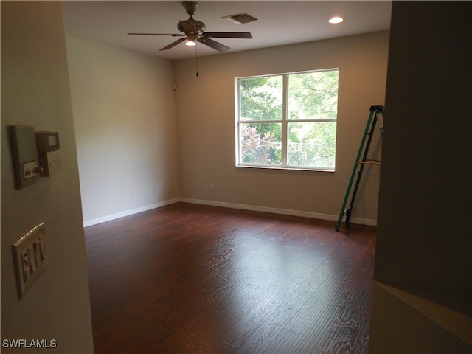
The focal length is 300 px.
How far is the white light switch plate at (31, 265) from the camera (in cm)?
65.8
